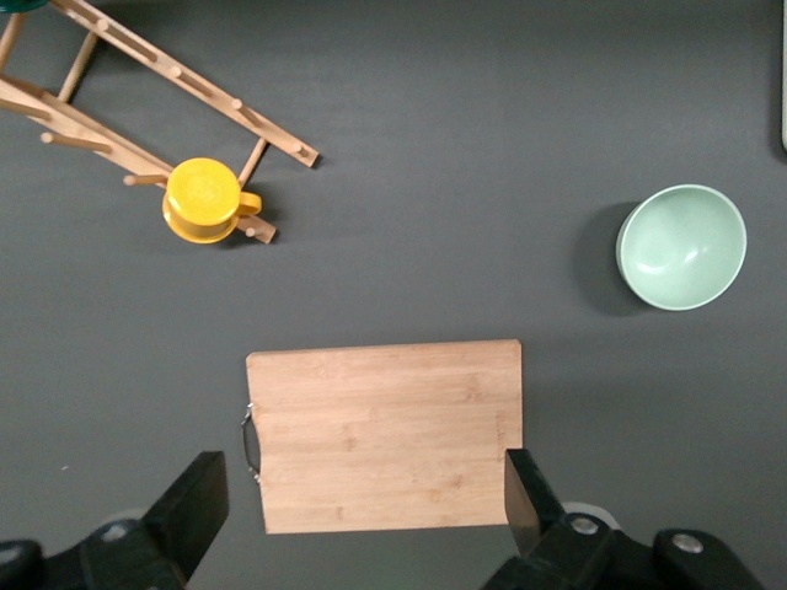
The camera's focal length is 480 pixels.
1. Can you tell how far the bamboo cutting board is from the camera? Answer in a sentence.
From the lens, the bamboo cutting board is about 0.589m away.
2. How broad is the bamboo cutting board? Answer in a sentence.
The physical width of the bamboo cutting board comes out to 0.326m.
